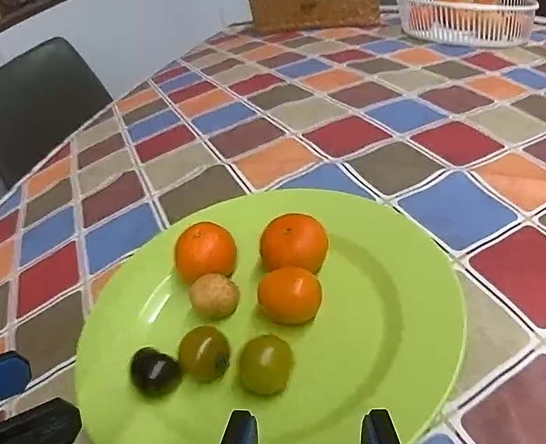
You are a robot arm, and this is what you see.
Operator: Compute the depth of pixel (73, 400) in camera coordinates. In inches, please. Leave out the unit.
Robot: 8.7
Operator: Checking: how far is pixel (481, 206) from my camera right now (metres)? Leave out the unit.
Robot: 0.282
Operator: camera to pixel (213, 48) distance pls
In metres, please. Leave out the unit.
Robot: 0.820
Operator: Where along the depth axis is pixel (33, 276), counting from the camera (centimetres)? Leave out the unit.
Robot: 33.3
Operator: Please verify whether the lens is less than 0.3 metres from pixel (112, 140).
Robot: no
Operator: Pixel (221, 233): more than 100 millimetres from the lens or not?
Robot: yes
